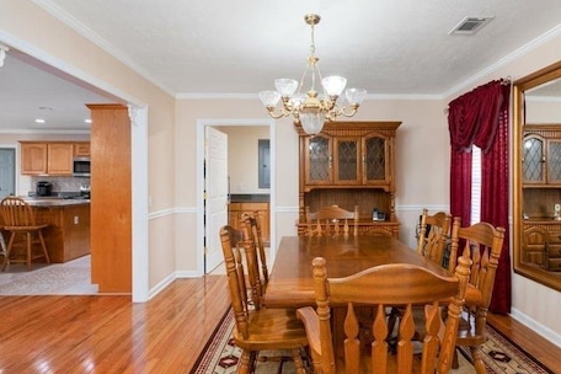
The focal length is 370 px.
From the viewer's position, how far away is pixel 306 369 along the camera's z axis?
2.12m

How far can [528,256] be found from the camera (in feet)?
10.0

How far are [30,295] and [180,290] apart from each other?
156 centimetres

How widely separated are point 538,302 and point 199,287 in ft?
11.2

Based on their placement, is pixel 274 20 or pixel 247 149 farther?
pixel 247 149

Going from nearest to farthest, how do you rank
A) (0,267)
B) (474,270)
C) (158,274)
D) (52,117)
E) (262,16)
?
(474,270), (262,16), (158,274), (0,267), (52,117)

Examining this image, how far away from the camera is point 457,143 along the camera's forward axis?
402 centimetres

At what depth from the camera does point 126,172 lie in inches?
164

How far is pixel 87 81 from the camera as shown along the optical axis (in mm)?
2936

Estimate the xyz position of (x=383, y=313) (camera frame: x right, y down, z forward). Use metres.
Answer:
(0.33, 0.41, 1.18)

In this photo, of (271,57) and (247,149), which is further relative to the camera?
(247,149)

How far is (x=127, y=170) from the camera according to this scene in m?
4.17

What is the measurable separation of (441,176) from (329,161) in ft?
5.07

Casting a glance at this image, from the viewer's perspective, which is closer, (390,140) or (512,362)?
(512,362)

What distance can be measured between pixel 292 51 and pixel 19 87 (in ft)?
11.7

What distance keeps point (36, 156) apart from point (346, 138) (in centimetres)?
681

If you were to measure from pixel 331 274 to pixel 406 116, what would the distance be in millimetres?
3460

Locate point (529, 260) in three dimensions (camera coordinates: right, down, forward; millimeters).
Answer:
(2159, 633, 3053)

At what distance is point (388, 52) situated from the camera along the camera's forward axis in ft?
10.4

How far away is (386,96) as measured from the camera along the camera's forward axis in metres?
4.75

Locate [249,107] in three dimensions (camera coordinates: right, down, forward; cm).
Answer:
(-39, -103, 483)

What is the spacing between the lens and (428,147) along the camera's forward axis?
4.76m

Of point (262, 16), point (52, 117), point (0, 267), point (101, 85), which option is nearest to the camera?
point (262, 16)
